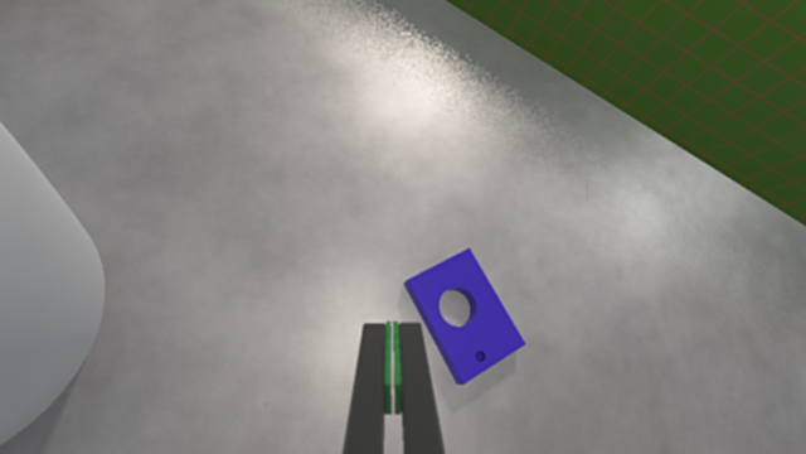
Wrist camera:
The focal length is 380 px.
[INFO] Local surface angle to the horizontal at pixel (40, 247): 79 deg
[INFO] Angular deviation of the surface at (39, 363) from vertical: 13 deg
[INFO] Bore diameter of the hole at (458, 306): 1.1 inches
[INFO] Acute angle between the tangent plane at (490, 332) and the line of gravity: 90 deg
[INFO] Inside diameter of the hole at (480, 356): 0.3 inches
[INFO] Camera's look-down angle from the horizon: 68 deg
